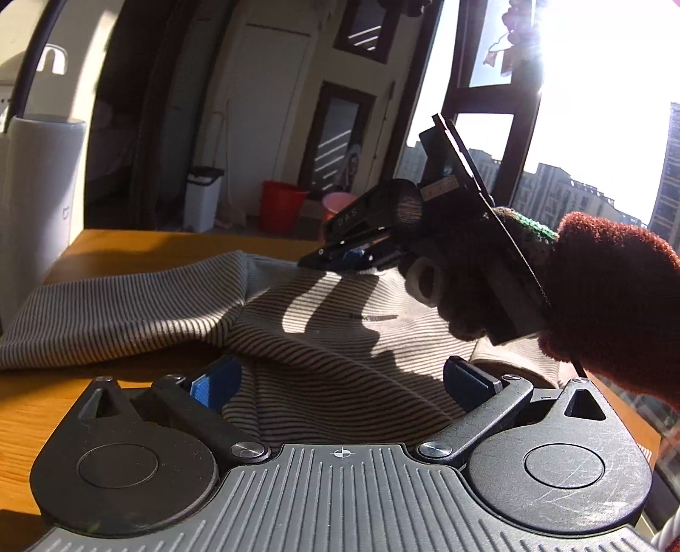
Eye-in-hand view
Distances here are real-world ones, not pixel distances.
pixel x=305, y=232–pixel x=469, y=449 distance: 2.24 m
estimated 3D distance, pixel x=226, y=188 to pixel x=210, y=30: 1.23 m
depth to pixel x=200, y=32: 1.51 m
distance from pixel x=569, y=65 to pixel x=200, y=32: 2.18 m
